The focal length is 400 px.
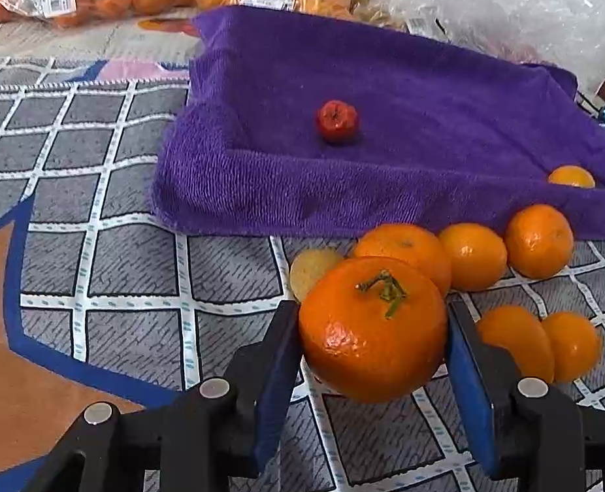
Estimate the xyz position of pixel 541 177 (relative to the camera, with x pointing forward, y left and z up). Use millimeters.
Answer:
(258, -177, 49)

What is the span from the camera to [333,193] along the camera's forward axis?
0.166 meters

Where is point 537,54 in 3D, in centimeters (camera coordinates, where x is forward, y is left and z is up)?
(37.0, -26.8, 22.3)

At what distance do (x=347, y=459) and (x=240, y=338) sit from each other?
2.22 inches

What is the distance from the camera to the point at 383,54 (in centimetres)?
31.4

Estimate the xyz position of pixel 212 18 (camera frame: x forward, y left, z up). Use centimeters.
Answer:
(26.6, 7.5, 16.9)

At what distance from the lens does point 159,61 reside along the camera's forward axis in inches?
10.44

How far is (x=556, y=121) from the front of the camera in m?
0.317

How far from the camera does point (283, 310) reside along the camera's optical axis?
4.46 inches

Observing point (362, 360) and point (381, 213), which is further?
point (381, 213)

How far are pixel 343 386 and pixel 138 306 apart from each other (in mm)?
81

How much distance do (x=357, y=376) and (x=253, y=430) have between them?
0.113 ft

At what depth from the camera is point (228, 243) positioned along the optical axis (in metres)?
0.169

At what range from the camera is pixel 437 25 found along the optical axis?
344mm

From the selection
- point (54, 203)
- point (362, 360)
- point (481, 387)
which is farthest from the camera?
point (54, 203)

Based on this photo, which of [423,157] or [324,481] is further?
[423,157]

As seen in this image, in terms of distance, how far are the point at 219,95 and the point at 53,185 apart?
94mm

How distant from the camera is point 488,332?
5.49 inches

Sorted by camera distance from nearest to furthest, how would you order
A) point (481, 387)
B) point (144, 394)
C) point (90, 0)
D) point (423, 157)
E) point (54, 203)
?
point (481, 387) → point (144, 394) → point (54, 203) → point (423, 157) → point (90, 0)

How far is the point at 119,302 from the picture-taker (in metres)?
0.138

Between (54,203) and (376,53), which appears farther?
(376,53)

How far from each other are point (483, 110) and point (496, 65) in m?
0.076

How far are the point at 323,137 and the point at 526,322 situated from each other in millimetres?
145
